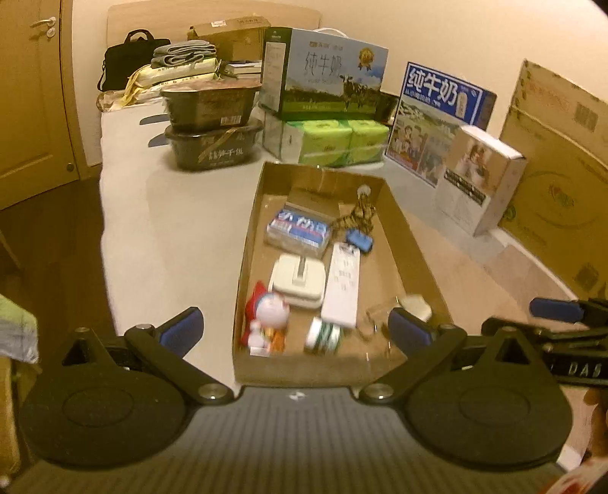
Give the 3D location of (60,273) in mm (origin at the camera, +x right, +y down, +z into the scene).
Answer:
(-950, 131, 844)

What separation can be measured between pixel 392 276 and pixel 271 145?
41.5cm

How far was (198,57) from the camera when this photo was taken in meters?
0.92

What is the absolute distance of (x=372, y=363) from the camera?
0.22 metres

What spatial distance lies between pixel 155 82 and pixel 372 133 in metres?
0.84

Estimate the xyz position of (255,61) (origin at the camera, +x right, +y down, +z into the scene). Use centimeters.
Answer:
(-19.7, -87.0, 116.8)

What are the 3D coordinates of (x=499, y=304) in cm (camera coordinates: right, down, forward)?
(32.6, 10.2, 36.2)

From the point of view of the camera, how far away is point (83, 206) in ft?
3.81

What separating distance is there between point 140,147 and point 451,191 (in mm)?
738

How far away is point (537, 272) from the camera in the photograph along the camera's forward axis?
17.32 inches

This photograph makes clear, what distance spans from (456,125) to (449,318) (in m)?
0.48

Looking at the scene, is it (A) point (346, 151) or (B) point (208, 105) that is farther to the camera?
(A) point (346, 151)

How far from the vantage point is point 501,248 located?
1.579 feet

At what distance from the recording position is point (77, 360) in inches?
2.51

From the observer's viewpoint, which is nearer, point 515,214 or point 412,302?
point 412,302

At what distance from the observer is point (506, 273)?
422mm

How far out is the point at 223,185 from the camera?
51.2 cm

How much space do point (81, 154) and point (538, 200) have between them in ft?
6.54

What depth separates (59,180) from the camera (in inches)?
48.53

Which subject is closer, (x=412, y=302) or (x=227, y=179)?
(x=412, y=302)

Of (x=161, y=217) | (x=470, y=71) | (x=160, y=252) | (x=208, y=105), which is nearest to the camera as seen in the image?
(x=160, y=252)

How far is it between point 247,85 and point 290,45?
0.12 meters

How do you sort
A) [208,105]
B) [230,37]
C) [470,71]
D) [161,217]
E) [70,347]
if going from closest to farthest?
1. [70,347]
2. [161,217]
3. [208,105]
4. [470,71]
5. [230,37]
